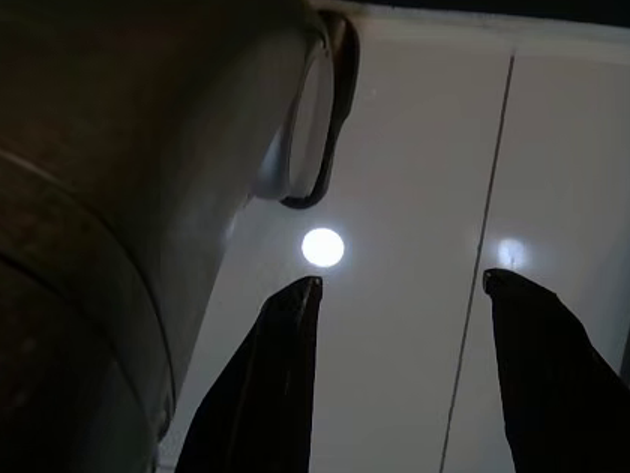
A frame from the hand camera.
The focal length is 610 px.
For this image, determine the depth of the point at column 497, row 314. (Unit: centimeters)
roughly 10.6 cm
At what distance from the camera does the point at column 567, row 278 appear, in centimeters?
roughly 62.8 cm
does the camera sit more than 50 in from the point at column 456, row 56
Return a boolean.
false
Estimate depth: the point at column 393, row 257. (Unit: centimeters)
roughly 64.0 cm
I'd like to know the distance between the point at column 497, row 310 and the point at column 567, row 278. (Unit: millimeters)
roughly 574 mm
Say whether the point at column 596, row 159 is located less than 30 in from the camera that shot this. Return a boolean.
true
